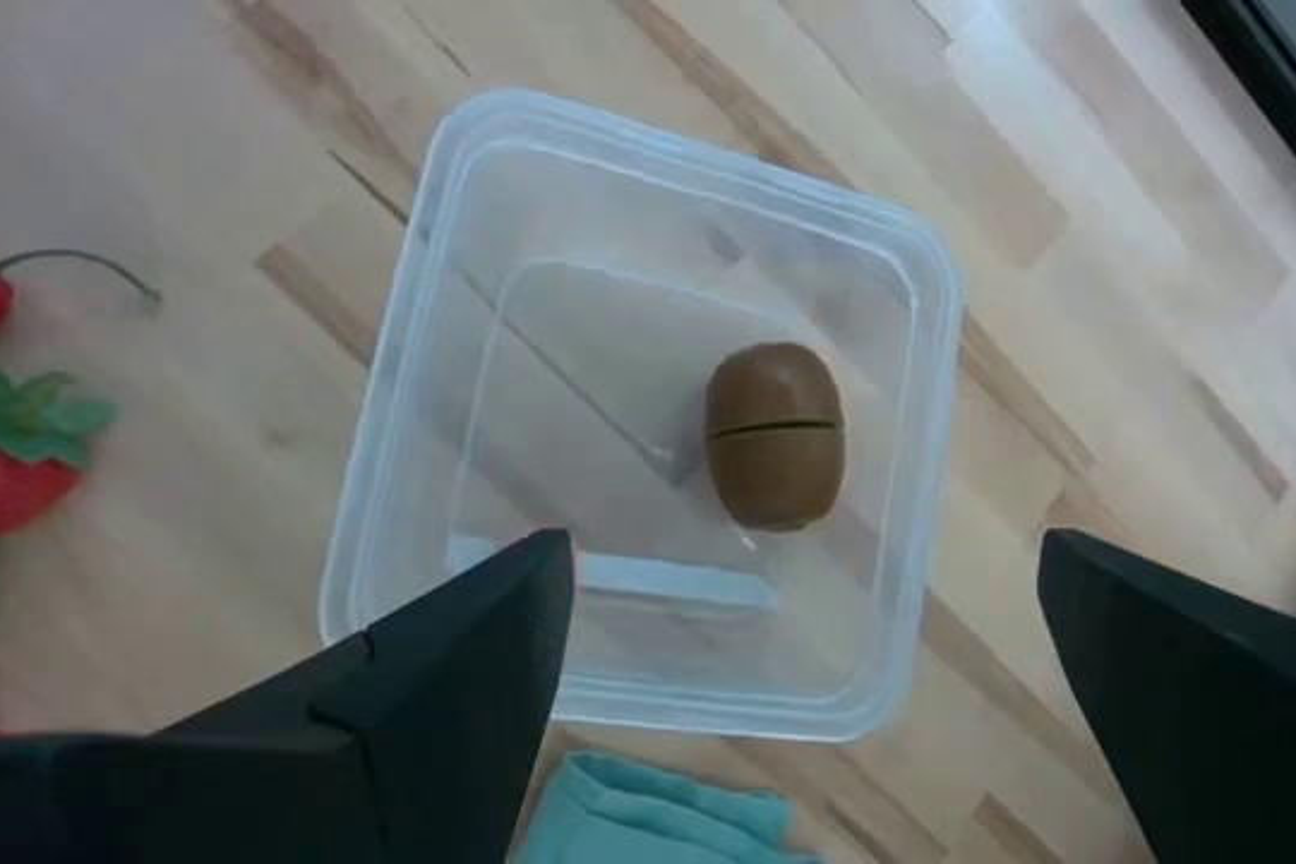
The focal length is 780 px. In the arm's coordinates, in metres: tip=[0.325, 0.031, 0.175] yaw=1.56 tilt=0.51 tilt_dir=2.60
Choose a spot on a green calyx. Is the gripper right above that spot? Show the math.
Green calyx: at (46, 421)
Going straight down, the gripper lands at: (645, 518)
Offset right in the picture ≈ -0.179 m
Offset up in the picture ≈ 0.030 m
Picture right, in the arm's axes = (cos(yaw), sin(yaw)) = (cos(1.56), sin(1.56)) = (0.011, 1.000)
Picture up, in the arm's axes = (-sin(yaw), cos(yaw)) = (-1.000, 0.011)
Move = offset right × picture right + offset up × picture up = -0.179 × (0.011, 1.000) + 0.030 × (-1.000, 0.011) = (-0.032, -0.179) m
Target = tip + move = (0.325, 0.031) + (-0.032, -0.179) = (0.293, -0.148) m
Distance to move = √((-0.032)² + (-0.179)²) = 0.182 m
Lined up (within 0.02 m)? 0.182 ≥ 0.02, so no
